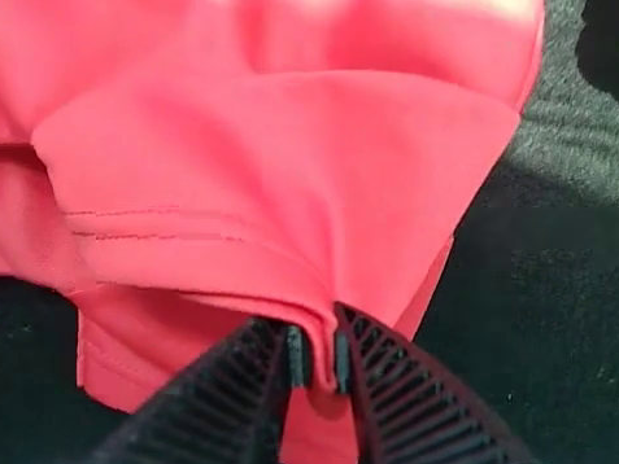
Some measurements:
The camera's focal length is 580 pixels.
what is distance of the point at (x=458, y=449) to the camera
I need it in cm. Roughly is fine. About 9cm.
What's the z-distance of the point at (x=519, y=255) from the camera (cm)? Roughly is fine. About 22cm.
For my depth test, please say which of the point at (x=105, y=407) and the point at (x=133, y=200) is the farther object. The point at (x=105, y=407).
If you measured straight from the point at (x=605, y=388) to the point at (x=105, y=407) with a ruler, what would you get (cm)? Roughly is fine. About 20cm.
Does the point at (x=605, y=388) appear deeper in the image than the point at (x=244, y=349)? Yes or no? Yes.
